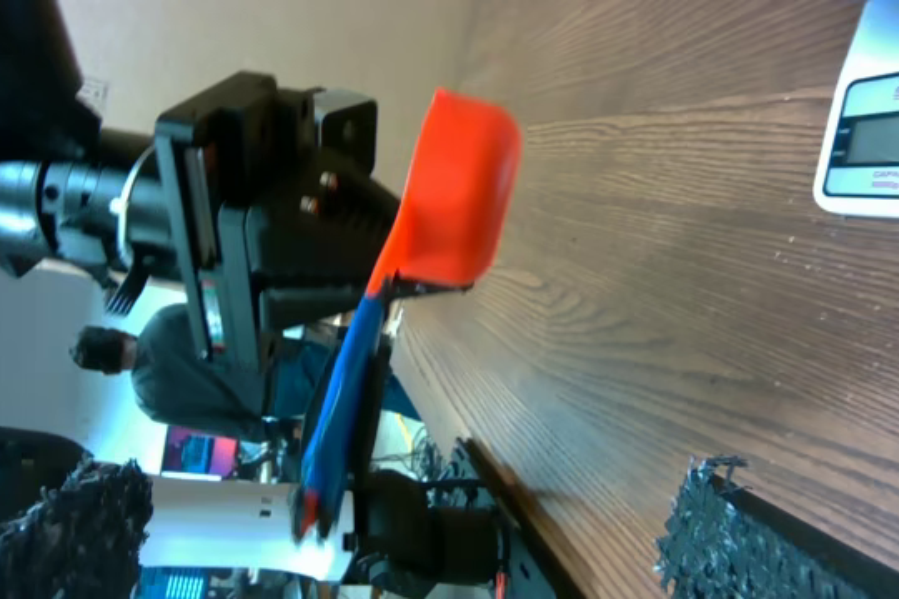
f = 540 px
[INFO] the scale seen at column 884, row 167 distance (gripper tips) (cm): 27.6
